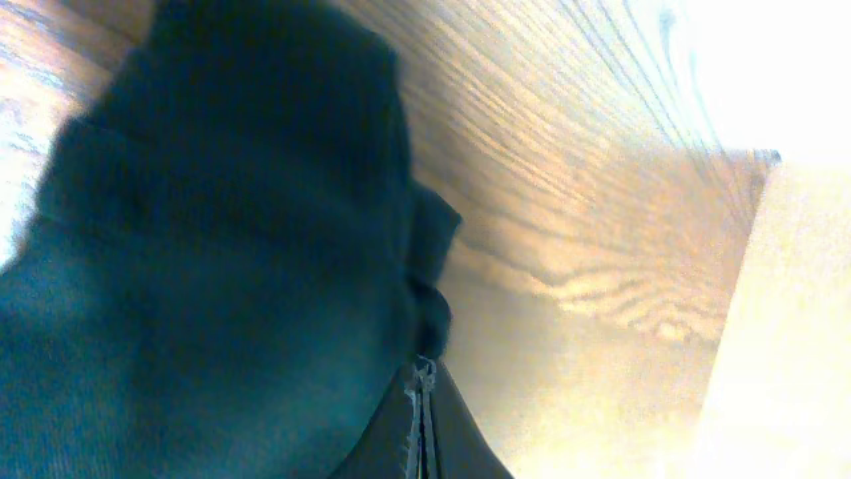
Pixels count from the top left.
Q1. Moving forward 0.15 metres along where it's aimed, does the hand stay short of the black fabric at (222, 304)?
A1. No

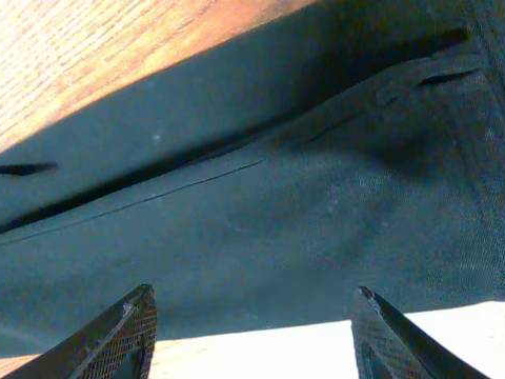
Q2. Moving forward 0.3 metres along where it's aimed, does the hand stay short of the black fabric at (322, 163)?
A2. No

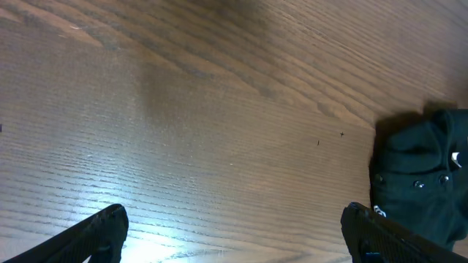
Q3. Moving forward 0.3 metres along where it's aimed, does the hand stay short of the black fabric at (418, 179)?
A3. No

